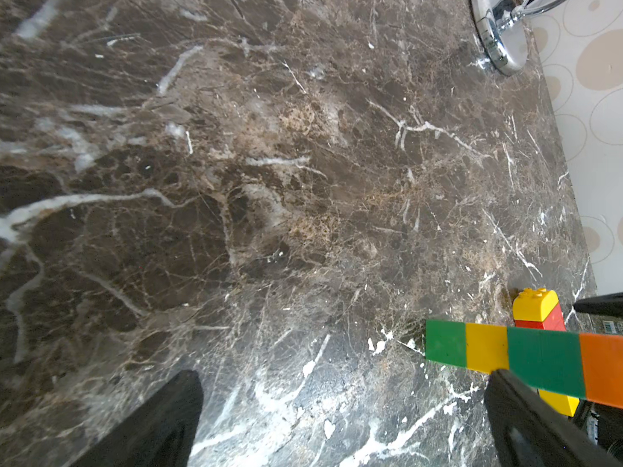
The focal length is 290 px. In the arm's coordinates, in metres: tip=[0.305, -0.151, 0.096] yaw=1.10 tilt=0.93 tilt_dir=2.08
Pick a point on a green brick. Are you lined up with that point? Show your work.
Green brick: pixel (444, 333)
Spot straight below the gripper: (250, 352)
Gap right in the image ≈ 0.152 m
Gap up in the image ≈ 0.003 m
Image right, in the arm's axes = (cos(yaw), sin(yaw)) = (cos(1.10), sin(1.10)) = (0.454, 0.891)
Image up, in the arm's axes = (-sin(yaw), cos(yaw)) = (-0.891, 0.454)
Move = gap right * image right + gap up * image up = 0.152 * (0.454, 0.891) + 0.003 * (-0.891, 0.454) = (0.066, 0.137) m
Target = tip + move = (0.305, -0.151) + (0.066, 0.137) = (0.371, -0.014) m
Length of the move = sqrt(0.066^2 + 0.137^2) = 0.152 m
Lined up (within 0.02 m)? 0.152 >= 0.02, so no
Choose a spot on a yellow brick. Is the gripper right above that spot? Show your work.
Yellow brick: pixel (486, 338)
Spot straight below the gripper: (250, 352)
Gap right in the image ≈ 0.148 m
Gap up in the image ≈ 0.003 m
Image right, in the arm's axes = (cos(yaw), sin(yaw)) = (cos(1.10), sin(1.10)) = (0.454, 0.891)
Image up, in the arm's axes = (-sin(yaw), cos(yaw)) = (-0.891, 0.454)
Move = gap right * image right + gap up * image up = 0.148 * (0.454, 0.891) + 0.003 * (-0.891, 0.454) = (0.065, 0.133) m
Target = tip + move = (0.305, -0.151) + (0.065, 0.133) = (0.370, -0.018) m
Length of the move = sqrt(0.065^2 + 0.133^2) = 0.148 m
Lined up (within 0.02 m)? 0.148 >= 0.02, so no
